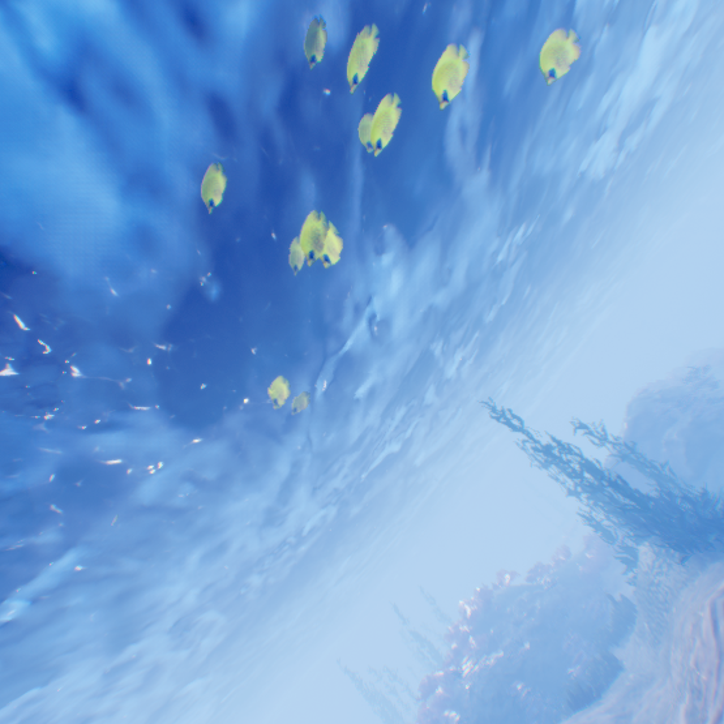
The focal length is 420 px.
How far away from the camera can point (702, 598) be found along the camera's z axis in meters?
8.00

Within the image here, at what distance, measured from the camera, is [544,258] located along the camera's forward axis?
2374 cm

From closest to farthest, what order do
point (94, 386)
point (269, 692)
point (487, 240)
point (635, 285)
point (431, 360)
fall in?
point (94, 386) → point (487, 240) → point (431, 360) → point (269, 692) → point (635, 285)

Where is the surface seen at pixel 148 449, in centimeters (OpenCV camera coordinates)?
(-515, 212, 985)

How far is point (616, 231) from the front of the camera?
3283 cm

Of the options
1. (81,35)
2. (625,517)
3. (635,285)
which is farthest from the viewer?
(635,285)

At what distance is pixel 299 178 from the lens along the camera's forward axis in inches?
337

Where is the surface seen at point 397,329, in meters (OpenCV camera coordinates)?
(1.30, -1.18, 15.69)

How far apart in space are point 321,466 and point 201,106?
47.5 ft

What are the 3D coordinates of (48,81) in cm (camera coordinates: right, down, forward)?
(-376, -335, 513)

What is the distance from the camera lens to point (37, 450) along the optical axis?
25.4ft

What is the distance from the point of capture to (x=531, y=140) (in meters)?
14.6

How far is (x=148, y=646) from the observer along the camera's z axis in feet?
53.2

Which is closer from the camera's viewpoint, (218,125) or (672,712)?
(218,125)

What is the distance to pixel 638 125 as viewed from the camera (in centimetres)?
2181

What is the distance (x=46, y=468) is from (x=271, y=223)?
21.9ft

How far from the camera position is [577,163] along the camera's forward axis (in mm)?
18872

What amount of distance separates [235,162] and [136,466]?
286 inches

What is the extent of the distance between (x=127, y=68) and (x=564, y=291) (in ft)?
106

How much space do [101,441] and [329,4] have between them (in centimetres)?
915

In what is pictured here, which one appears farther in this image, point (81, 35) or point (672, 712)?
point (672, 712)

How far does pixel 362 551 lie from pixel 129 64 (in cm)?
3716

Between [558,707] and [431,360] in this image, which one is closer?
[558,707]
